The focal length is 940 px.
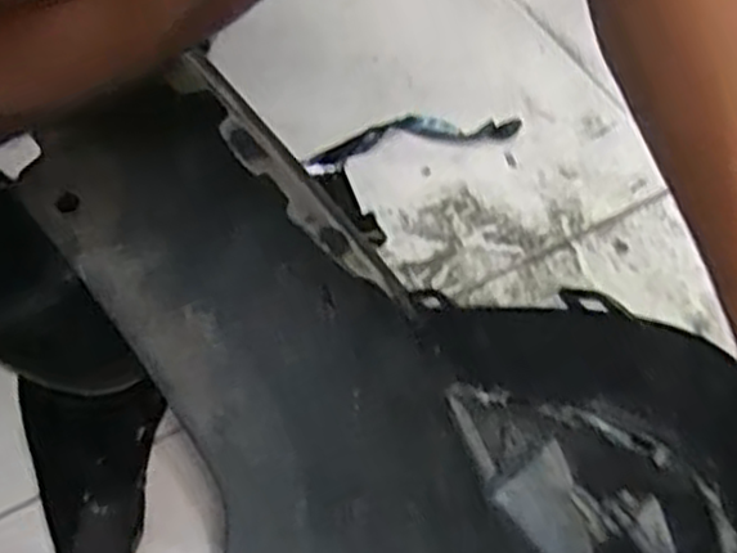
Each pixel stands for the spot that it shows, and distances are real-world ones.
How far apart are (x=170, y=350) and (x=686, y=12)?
32.7 centimetres

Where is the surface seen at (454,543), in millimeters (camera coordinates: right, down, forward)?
(41, 127, 445)

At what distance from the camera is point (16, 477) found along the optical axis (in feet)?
1.70

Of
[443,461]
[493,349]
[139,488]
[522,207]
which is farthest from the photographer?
[522,207]

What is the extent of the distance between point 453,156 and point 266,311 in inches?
8.48

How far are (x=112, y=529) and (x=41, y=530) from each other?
4.2cm

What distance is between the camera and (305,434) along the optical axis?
491 mm

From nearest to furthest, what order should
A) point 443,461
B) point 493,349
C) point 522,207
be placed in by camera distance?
point 493,349 < point 443,461 < point 522,207

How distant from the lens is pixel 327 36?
70.7 cm

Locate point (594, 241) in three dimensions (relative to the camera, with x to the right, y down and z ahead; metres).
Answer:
(0.152, -0.024, 0.634)

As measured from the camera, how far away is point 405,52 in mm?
710

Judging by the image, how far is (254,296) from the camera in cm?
51.7

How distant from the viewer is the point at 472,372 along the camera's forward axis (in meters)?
0.42

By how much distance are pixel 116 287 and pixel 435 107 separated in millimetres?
281

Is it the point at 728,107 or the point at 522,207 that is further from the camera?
the point at 522,207

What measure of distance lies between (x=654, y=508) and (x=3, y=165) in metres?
0.45

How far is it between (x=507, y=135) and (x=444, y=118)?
0.05 m

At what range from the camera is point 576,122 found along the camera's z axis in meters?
0.69

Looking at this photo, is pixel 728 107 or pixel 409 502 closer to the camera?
pixel 728 107

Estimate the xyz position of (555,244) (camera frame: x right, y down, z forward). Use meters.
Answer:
(0.124, -0.021, 0.630)

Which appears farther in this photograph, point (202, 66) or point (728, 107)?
point (202, 66)

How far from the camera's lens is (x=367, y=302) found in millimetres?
493

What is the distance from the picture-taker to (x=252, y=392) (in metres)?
0.50
